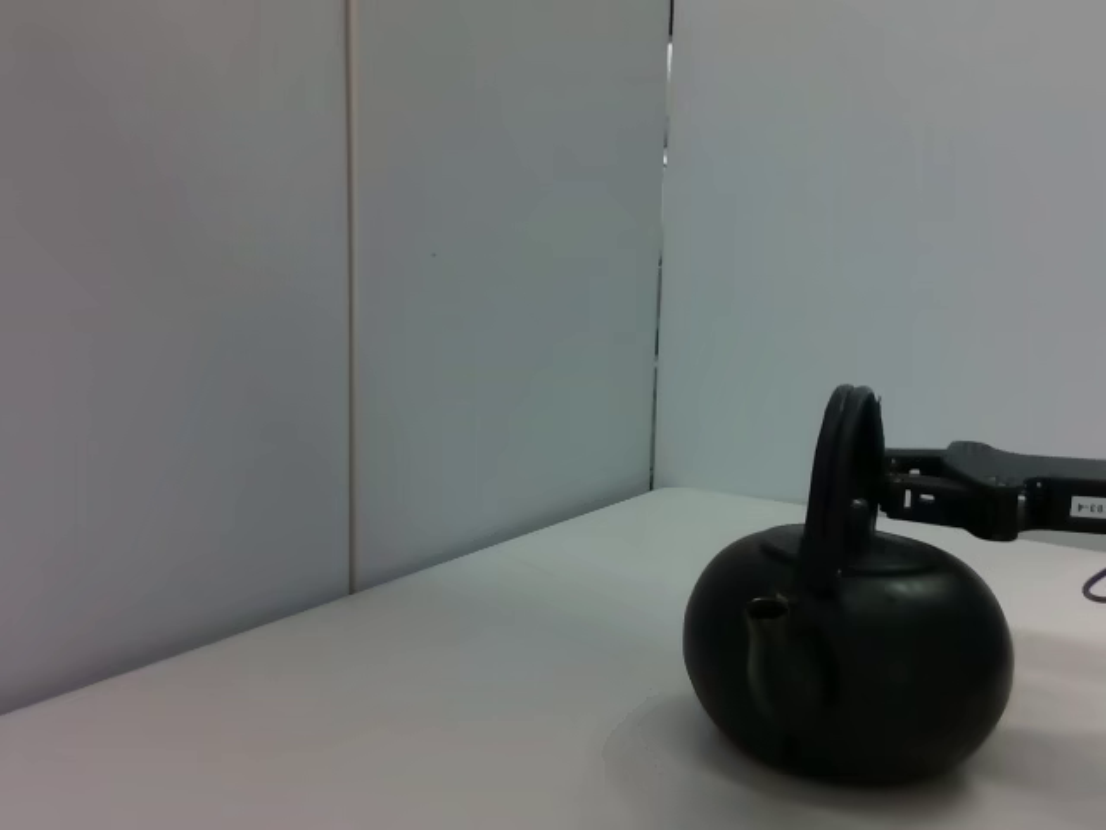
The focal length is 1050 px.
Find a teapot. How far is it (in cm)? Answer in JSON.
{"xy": [845, 676], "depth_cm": 39.6}
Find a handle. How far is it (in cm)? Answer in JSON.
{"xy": [842, 466], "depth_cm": 41.1}
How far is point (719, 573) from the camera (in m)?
0.451
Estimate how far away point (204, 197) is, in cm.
53.6
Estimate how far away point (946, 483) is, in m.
0.445
